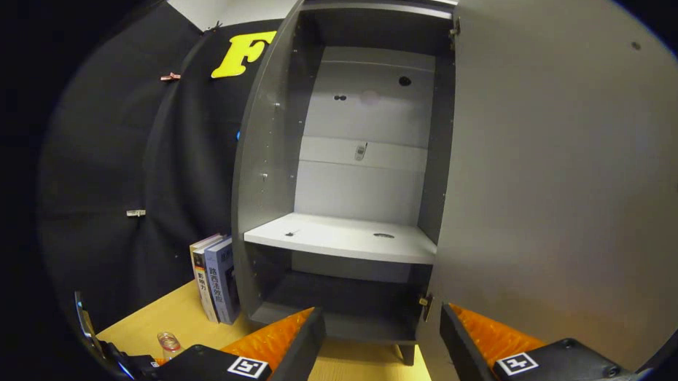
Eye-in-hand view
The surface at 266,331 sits 4.1 inches from the camera.
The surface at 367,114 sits 23.9 inches from the camera.
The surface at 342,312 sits 18.5 inches from the camera.
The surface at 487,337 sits 3.0 inches from the camera.
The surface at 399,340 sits 14.5 inches from the camera.
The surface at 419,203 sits 23.5 inches from the camera.
